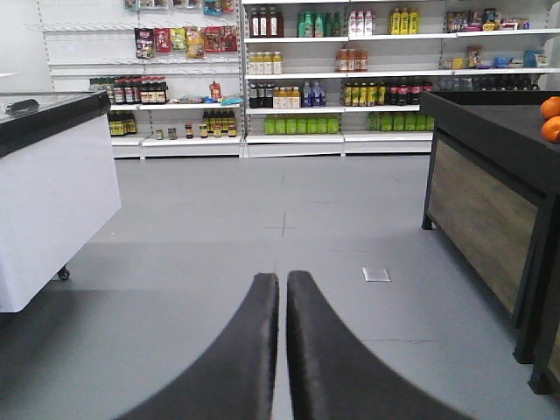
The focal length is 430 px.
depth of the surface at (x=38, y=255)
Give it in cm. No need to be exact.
The depth is 130 centimeters.

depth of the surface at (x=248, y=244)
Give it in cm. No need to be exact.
The depth is 228 centimeters.

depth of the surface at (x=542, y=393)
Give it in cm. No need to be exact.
The depth is 129 centimeters.

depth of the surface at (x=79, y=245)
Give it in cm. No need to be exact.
The depth is 155 centimeters.

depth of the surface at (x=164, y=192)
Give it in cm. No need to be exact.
The depth is 309 centimeters.

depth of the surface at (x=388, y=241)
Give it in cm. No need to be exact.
The depth is 228 centimeters.

